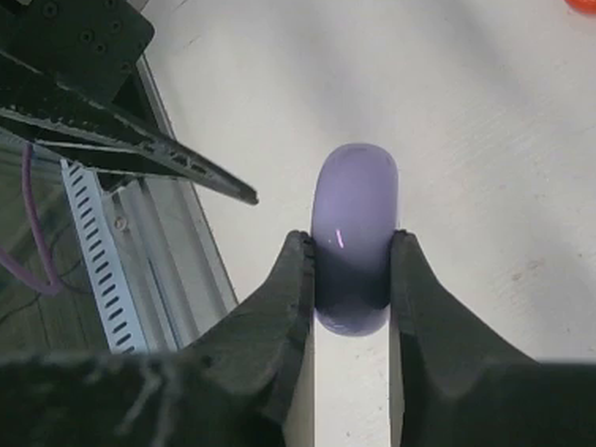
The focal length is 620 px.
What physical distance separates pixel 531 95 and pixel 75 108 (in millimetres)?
293

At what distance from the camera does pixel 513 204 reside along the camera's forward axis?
0.377 metres

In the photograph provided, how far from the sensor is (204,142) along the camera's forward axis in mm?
509

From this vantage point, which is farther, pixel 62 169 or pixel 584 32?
pixel 62 169

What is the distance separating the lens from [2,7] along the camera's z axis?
202 millimetres

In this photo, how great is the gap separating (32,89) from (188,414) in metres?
0.162

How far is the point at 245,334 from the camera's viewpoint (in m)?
0.087

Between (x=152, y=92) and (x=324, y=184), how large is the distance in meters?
0.430

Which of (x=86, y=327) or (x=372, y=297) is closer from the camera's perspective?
(x=372, y=297)

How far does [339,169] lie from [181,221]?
383 mm

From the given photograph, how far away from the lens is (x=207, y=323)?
488 mm

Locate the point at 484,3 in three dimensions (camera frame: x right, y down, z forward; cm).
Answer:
(12.8, -15.0, 39.9)

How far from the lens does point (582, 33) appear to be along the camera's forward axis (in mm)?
364

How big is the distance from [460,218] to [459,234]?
10 millimetres

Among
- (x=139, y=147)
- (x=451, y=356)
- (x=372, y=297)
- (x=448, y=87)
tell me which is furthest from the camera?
(x=448, y=87)

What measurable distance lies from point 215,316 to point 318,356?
395 millimetres

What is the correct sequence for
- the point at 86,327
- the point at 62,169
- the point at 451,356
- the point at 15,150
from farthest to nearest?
the point at 15,150, the point at 62,169, the point at 86,327, the point at 451,356

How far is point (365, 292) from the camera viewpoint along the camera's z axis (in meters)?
0.141

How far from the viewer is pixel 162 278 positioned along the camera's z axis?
0.517 m

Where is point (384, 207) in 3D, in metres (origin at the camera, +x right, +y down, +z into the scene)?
(0.020, -0.004, 0.139)

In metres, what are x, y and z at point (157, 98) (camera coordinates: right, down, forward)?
(-0.121, -0.109, 0.541)

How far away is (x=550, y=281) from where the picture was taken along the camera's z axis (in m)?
0.361

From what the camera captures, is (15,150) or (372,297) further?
(15,150)
